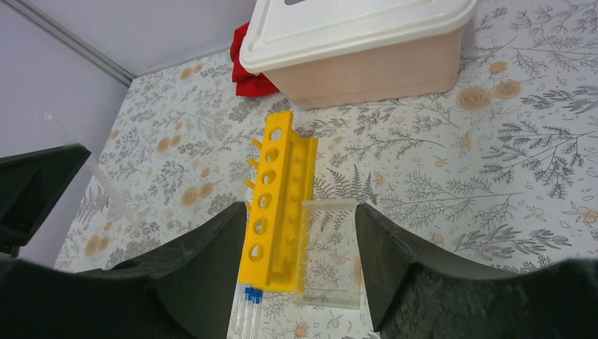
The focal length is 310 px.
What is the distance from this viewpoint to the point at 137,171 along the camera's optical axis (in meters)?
0.689

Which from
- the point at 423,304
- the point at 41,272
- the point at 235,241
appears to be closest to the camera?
the point at 41,272

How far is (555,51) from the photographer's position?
15.12 inches

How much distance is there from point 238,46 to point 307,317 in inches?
20.25

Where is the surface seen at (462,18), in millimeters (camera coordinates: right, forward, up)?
(156, 293, 150)

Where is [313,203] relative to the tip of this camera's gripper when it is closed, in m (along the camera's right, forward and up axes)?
(0.017, 0.276, -0.023)

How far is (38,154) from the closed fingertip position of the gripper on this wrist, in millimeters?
234

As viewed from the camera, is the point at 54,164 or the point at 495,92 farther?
the point at 495,92

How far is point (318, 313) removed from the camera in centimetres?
38.7

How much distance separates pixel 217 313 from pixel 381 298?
0.054 m

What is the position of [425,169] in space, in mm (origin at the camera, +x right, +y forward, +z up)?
(162, 399, 4)

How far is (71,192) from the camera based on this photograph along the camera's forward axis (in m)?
0.764

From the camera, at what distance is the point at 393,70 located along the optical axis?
0.390 meters

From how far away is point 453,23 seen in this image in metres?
0.295

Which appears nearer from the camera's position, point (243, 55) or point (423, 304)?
point (423, 304)

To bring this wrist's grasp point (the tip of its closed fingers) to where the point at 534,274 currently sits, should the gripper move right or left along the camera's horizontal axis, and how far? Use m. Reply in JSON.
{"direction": "right", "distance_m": 0.031}

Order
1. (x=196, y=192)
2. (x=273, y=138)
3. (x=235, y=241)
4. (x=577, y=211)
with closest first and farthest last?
(x=235, y=241)
(x=577, y=211)
(x=273, y=138)
(x=196, y=192)

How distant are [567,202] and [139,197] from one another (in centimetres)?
71.1

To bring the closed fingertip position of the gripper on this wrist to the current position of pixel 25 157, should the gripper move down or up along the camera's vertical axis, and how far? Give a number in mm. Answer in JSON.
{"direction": "up", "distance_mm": 30}

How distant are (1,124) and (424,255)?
91.3 cm

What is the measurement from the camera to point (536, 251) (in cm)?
31.3

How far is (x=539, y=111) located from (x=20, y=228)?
0.536 meters

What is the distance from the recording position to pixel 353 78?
1.367 feet

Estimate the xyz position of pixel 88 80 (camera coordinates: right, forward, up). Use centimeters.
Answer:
(-58.4, 82.5, 25.4)

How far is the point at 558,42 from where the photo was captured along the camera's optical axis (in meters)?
0.387

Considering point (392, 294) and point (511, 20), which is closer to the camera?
point (392, 294)

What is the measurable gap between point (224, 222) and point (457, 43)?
341mm
